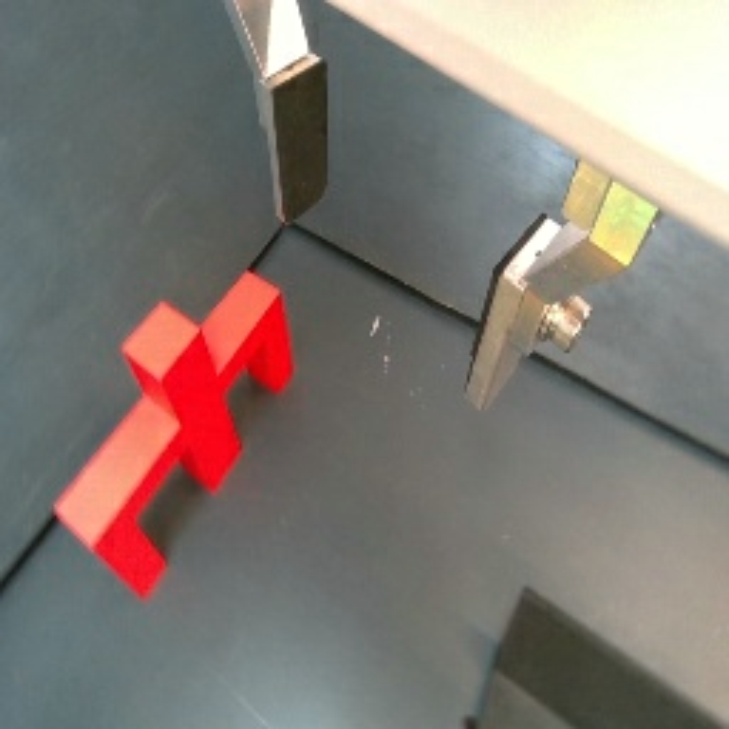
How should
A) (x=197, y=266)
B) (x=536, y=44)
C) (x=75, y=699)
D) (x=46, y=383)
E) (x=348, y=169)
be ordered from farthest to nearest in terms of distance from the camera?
(x=348, y=169)
(x=197, y=266)
(x=46, y=383)
(x=75, y=699)
(x=536, y=44)

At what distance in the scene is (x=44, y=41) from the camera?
0.301 metres

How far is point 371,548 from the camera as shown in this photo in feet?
0.933

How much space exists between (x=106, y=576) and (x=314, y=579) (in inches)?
5.17

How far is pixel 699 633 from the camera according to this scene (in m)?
0.257

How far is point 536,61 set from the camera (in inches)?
2.49

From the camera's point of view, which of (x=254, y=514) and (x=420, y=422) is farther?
(x=420, y=422)

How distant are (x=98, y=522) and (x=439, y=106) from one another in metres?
0.324

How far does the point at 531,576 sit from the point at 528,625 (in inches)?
1.69

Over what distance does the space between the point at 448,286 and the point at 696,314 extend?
171mm

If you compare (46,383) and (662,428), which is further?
(662,428)

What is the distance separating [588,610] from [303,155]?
251mm

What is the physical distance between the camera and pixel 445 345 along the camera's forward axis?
0.360 meters

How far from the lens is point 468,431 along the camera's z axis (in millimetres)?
323

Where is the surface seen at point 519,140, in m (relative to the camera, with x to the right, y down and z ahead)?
(0.124, -0.129, 0.336)

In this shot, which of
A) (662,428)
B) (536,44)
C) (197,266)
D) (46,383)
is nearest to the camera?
(536,44)

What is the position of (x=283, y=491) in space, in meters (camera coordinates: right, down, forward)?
(-0.049, 0.063, 0.304)

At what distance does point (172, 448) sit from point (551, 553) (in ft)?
0.772

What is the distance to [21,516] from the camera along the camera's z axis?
10.93 inches

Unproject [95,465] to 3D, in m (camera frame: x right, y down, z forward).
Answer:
(-0.141, 0.040, 0.240)

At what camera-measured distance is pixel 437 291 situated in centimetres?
37.3

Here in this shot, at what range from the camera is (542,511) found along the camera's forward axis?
294 mm

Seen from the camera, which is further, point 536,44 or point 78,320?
point 78,320
